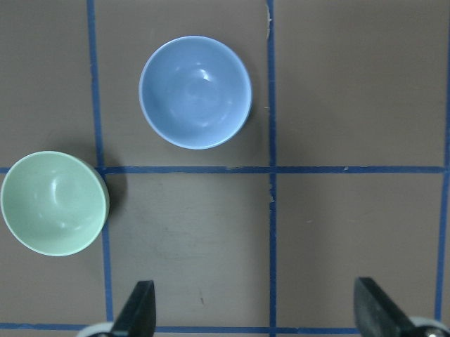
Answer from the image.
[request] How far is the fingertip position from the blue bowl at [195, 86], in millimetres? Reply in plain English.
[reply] The blue bowl at [195, 86] sits 328 millimetres from the gripper's fingertips.
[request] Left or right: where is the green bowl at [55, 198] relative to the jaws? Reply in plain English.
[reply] The lateral correction needed for the green bowl at [55, 198] is to the left.
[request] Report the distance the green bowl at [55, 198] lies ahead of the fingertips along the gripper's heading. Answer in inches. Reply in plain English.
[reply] Depth-wise, along the approach, the green bowl at [55, 198] lies in front of the fingers by 11.7 inches.
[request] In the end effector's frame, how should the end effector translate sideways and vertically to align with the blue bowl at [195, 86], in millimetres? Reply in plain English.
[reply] To line the gripper up with the blue bowl at [195, 86] in its own frame, it should move 56 millimetres left and 138 millimetres up.
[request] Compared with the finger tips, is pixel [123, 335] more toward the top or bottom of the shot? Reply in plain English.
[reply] Pixel [123, 335] is nearer the bottom of the shot than the finger tips.
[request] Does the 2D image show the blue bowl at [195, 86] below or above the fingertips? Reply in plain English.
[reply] In the 2D image, the blue bowl at [195, 86] is above the fingertips.
